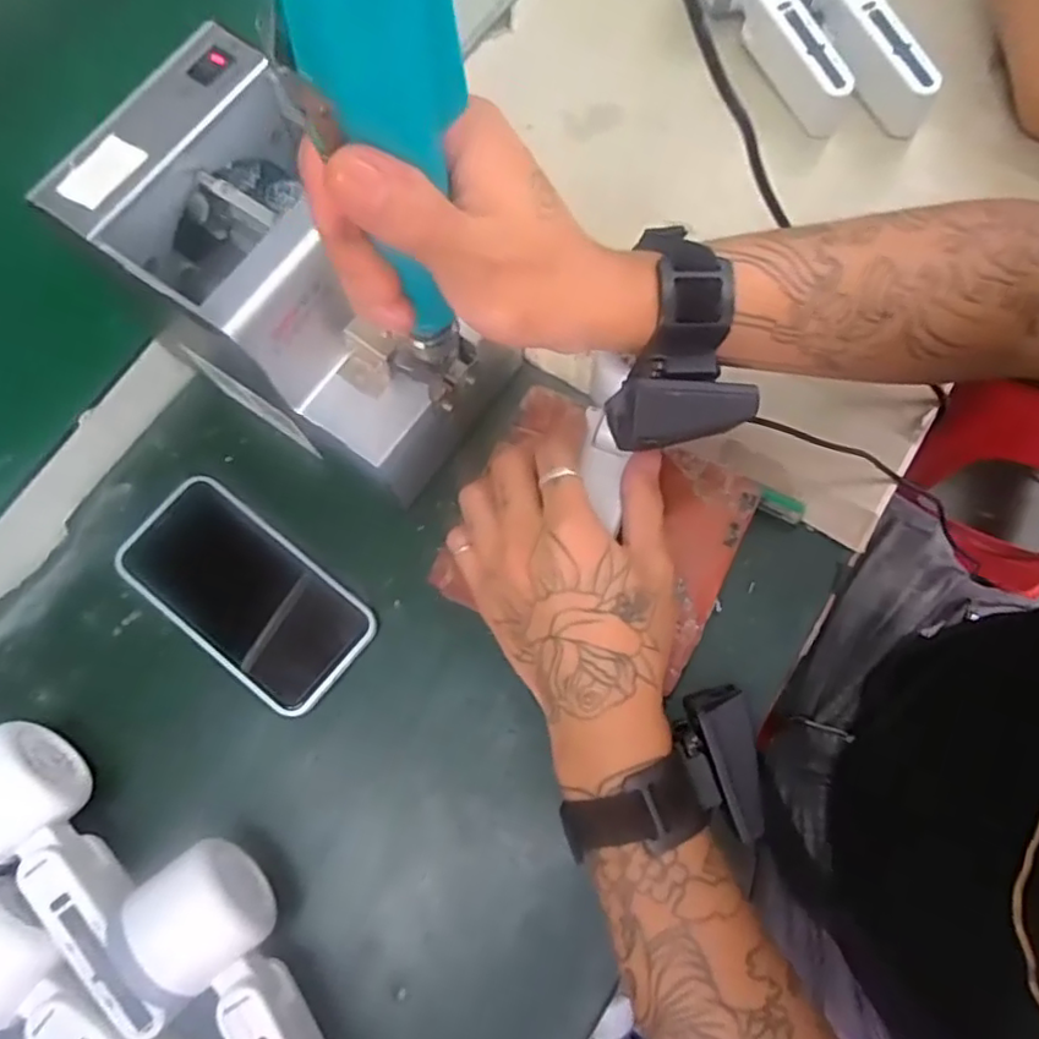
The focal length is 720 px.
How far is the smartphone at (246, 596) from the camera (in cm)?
41.6
